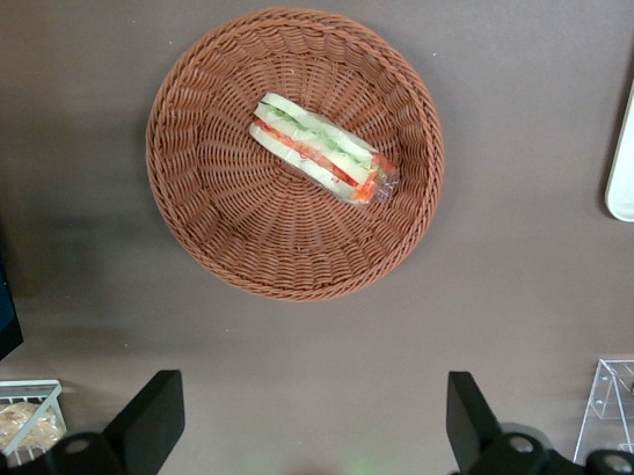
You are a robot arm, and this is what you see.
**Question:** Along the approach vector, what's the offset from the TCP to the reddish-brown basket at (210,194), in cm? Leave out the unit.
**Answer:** 34.5

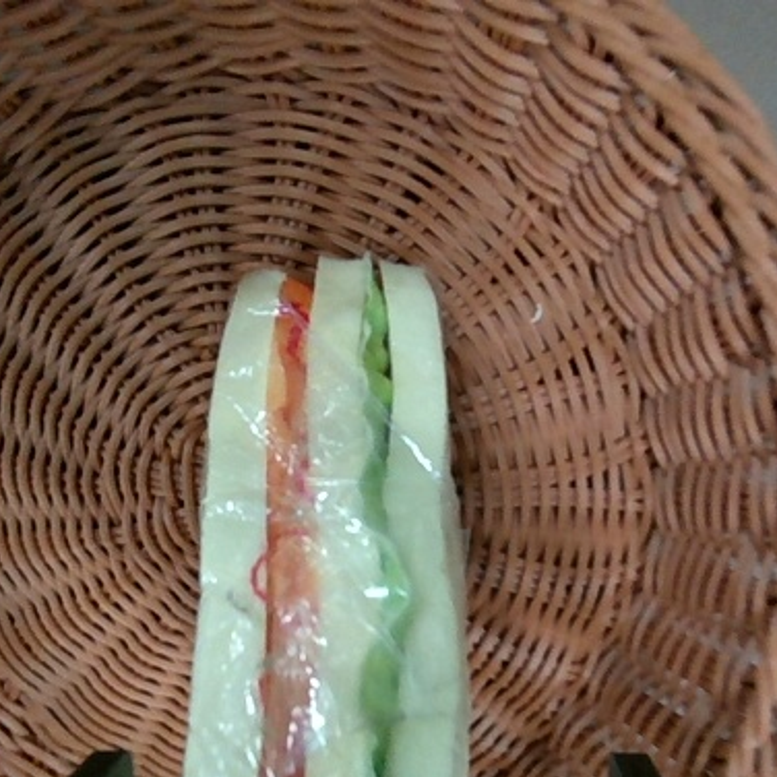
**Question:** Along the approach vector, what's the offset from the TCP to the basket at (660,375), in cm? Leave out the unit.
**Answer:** 5.2

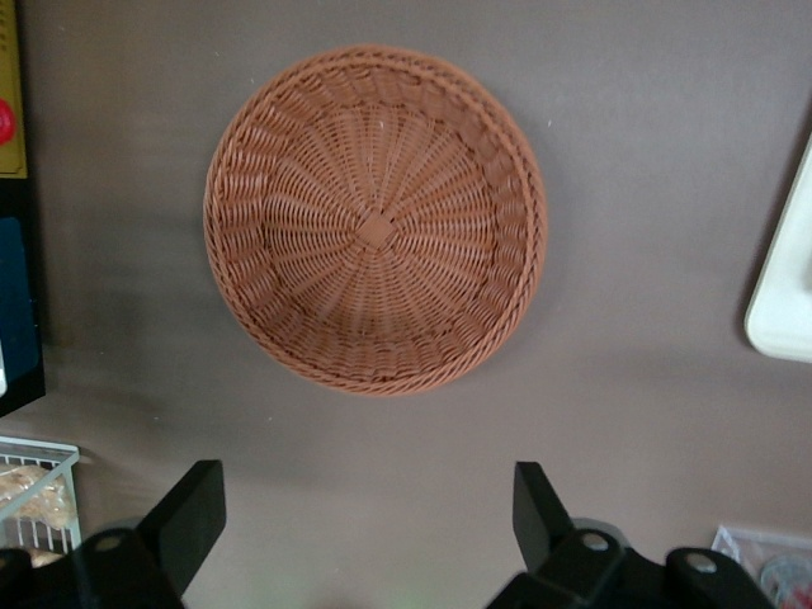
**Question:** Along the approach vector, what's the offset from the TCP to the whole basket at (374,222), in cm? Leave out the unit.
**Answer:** 30.6

